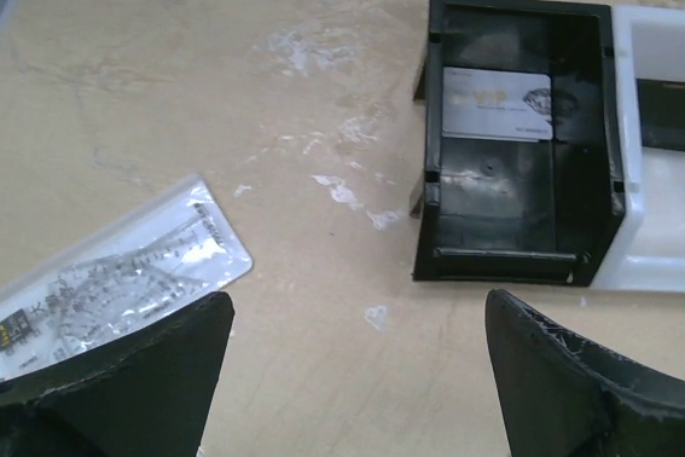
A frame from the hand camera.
How far must the arm move sideways so the gripper is aligned with the white VIP card at <491, 104>? I need it in millimeters.
93 right
how far do I still have to push forward to be even with the white VIP card at <491, 104>
I need it in millimeters.
228
